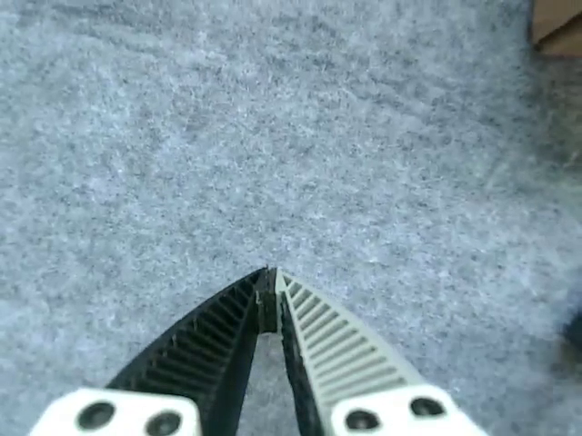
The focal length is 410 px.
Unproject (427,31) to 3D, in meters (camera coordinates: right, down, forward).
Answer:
(0.042, -0.053, 0.121)

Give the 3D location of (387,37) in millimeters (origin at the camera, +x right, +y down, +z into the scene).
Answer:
(30, -51, 121)

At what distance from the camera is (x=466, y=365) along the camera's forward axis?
0.126 m

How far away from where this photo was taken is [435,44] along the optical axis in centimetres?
12.1

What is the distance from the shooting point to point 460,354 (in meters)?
0.126

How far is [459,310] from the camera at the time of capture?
12.5 centimetres

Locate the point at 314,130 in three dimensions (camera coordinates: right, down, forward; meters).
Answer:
(0.009, -0.025, 0.123)

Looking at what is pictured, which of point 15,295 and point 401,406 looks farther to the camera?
point 15,295

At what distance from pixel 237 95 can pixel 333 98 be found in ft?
0.093

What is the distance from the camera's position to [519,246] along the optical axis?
0.407 ft

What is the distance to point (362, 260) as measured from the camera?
12.5cm

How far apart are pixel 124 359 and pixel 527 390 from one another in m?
0.125

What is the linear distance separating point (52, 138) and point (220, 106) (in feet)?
0.170

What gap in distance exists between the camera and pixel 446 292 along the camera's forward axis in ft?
0.410

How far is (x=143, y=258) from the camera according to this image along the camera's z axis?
0.126m

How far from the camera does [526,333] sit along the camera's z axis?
125mm

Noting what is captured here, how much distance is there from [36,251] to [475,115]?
13.9 centimetres

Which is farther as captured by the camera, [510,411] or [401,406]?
[510,411]

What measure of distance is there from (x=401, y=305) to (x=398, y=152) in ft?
0.152

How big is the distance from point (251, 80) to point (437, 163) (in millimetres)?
61

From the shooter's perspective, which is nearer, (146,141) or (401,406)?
(401,406)
